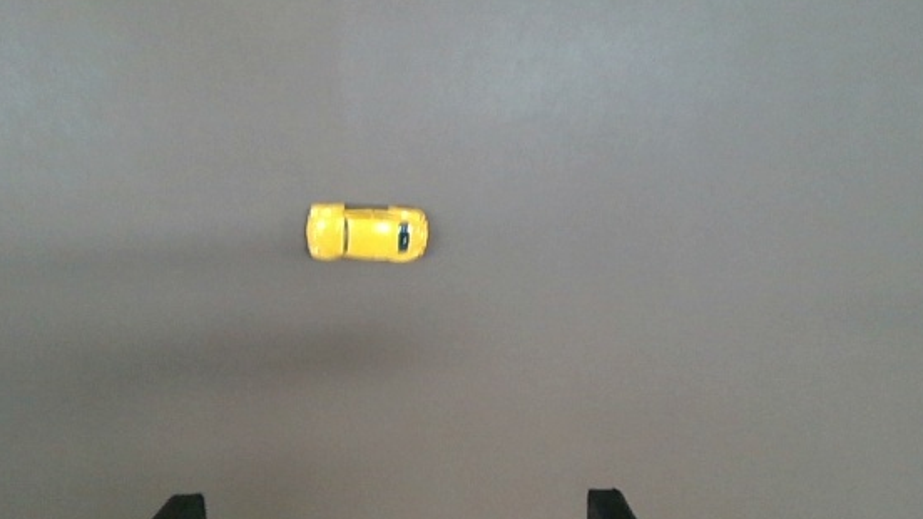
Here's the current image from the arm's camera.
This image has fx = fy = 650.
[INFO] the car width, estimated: 44 millimetres
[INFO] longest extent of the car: 103 millimetres
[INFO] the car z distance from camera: 545 millimetres
